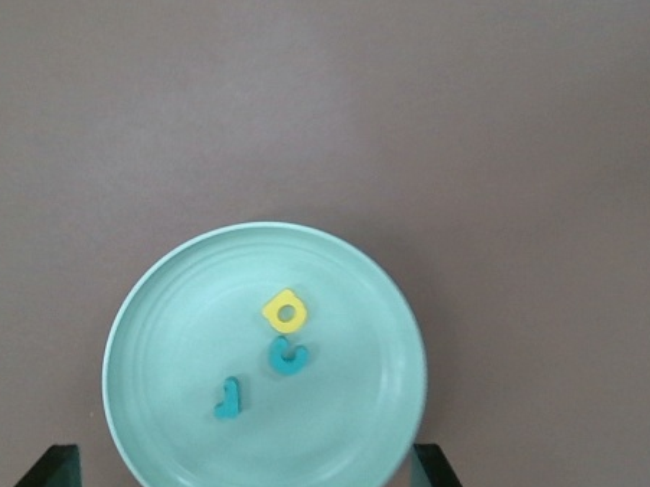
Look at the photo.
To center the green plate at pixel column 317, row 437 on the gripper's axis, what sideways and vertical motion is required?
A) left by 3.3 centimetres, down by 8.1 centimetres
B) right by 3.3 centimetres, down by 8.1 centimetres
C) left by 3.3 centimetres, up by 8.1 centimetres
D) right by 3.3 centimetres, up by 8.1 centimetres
B
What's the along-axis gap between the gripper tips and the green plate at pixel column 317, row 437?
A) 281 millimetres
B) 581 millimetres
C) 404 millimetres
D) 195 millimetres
D
